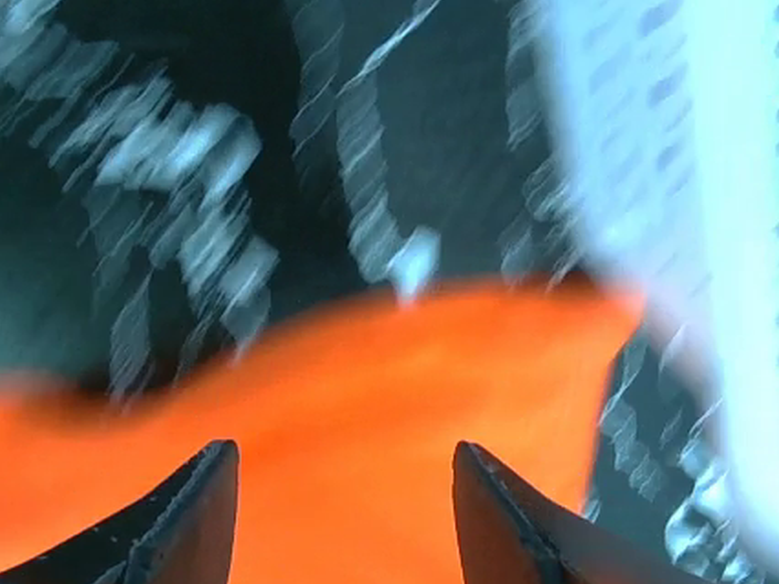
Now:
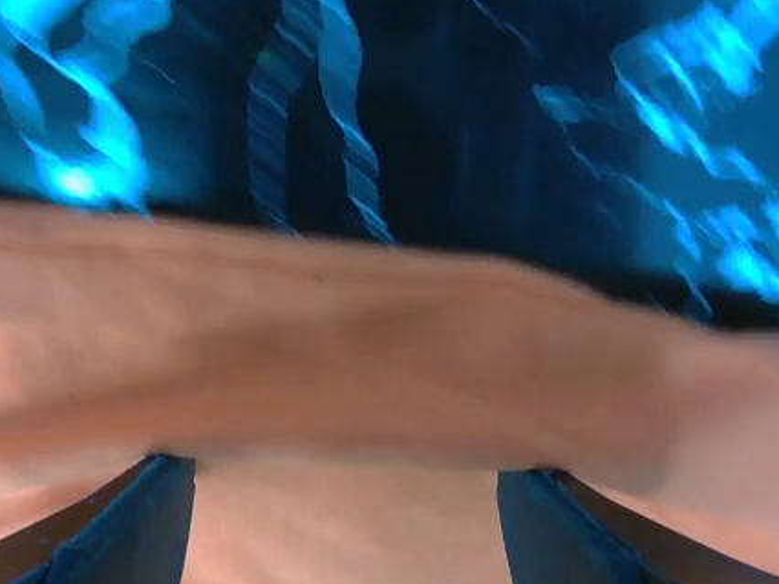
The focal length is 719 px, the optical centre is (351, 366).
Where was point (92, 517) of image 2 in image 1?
on the gripper
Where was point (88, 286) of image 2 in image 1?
out of view
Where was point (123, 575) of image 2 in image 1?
on the gripper
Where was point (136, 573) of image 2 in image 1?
on the gripper
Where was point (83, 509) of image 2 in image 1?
on the gripper
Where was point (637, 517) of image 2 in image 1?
on the gripper
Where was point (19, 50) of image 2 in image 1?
out of view
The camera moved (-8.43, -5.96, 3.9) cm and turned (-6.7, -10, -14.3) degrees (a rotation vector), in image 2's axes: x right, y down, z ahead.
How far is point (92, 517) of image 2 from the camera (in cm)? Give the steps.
Match in image 1: it moves with the camera, so can't triangulate
Estimated depth ≈ 10.3 cm
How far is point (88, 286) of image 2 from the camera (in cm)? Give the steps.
Match in image 1: out of view, so can't triangulate
Estimated depth ≈ 13.2 cm
